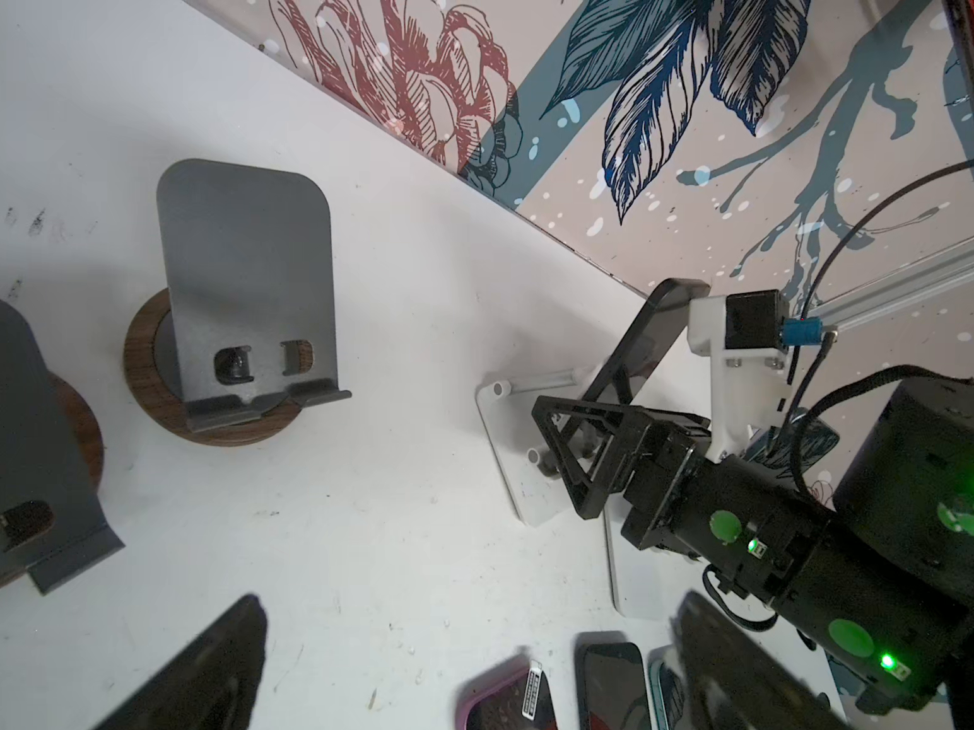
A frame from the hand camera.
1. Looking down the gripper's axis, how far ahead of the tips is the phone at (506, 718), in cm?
7.7 cm
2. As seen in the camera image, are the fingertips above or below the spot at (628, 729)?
Above
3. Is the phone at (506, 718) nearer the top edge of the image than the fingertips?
No
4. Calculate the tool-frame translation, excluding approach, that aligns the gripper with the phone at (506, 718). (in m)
Right by 0.023 m, then down by 0.202 m
